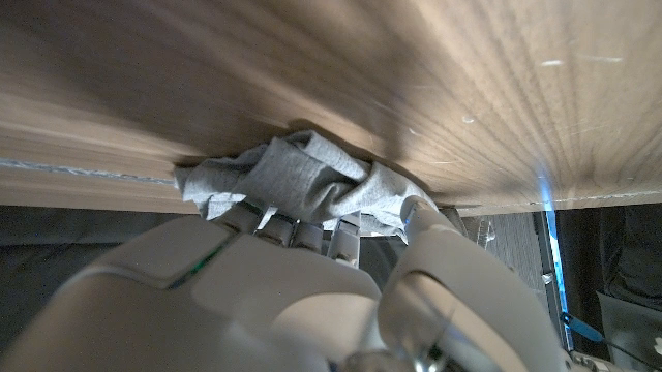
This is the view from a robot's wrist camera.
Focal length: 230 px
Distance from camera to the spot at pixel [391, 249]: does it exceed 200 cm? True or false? False.
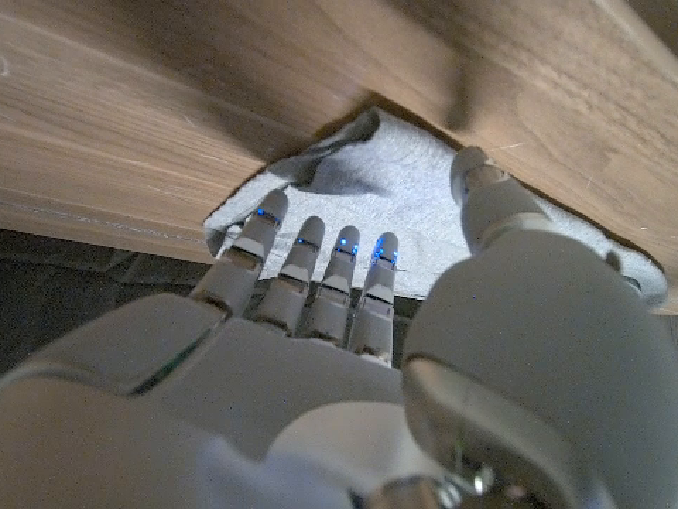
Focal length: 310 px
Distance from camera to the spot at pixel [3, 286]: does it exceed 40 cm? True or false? True.
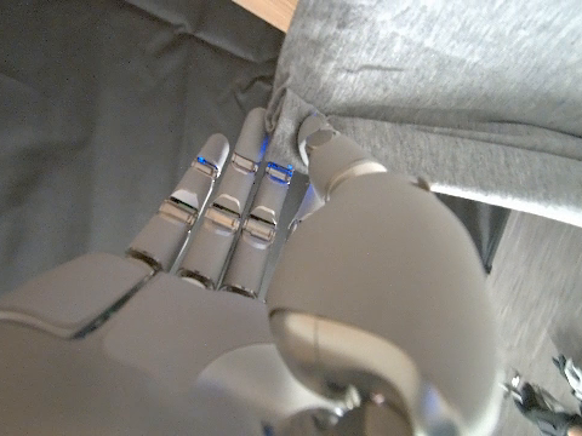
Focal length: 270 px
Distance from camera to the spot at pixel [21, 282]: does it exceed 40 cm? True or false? False.
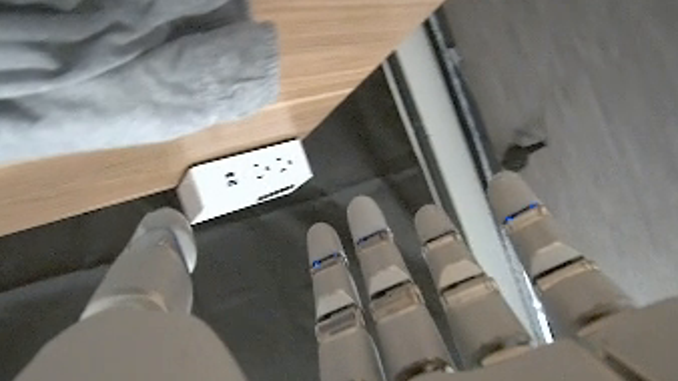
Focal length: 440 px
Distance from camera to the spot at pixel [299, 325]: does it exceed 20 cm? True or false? True.
